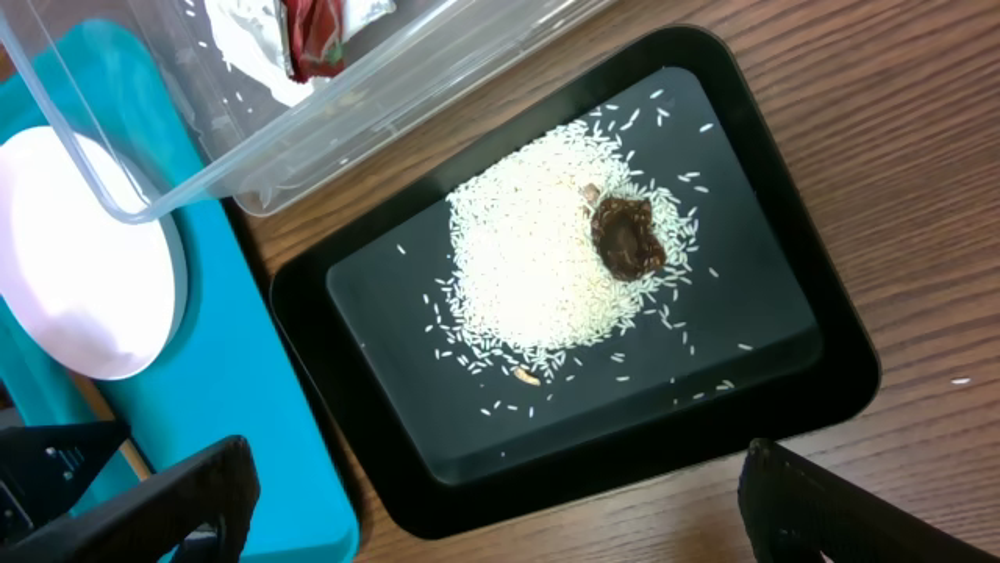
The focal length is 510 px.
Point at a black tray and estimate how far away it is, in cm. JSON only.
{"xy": [466, 469], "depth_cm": 33.2}
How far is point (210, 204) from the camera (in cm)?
34.6
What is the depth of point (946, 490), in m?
0.247
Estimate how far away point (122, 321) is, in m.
0.385
